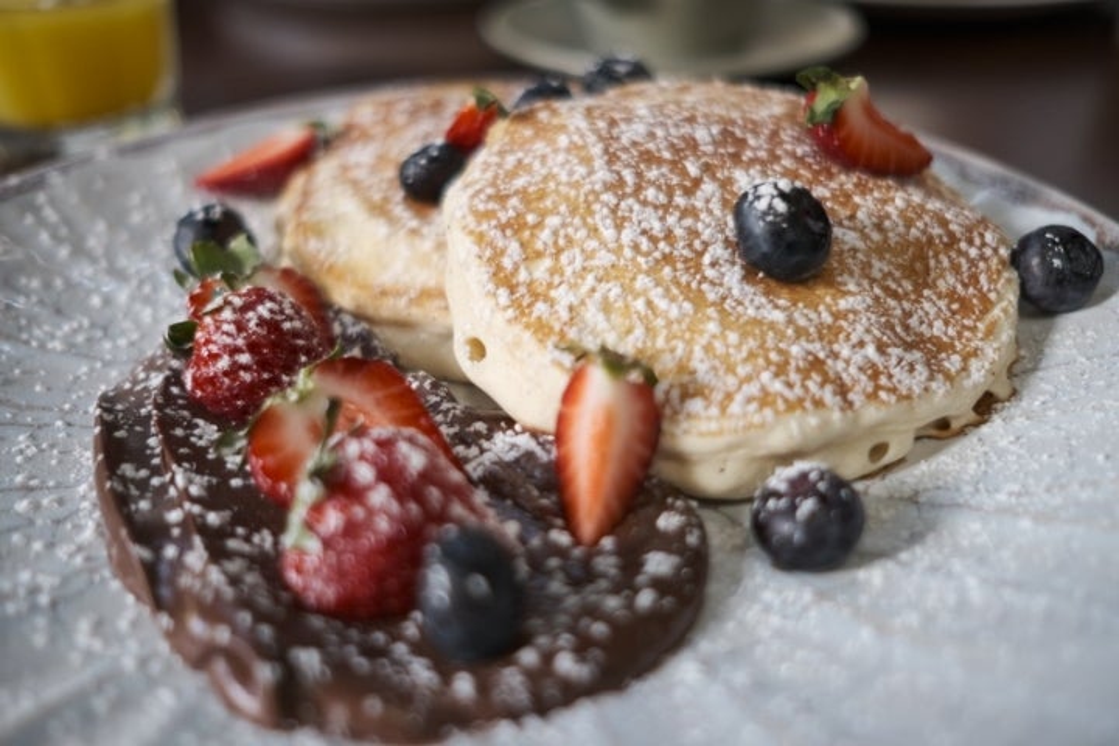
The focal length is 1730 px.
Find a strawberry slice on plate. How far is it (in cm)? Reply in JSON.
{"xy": [317, 420], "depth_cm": 26.5}
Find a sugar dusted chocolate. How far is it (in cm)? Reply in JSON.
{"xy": [376, 662], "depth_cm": 23.4}
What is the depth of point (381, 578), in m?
0.240
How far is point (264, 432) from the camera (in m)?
0.263
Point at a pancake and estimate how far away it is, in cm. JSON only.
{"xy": [700, 305], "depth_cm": 27.7}
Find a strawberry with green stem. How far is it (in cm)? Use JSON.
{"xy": [372, 521], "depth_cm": 24.0}
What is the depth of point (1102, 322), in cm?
31.1
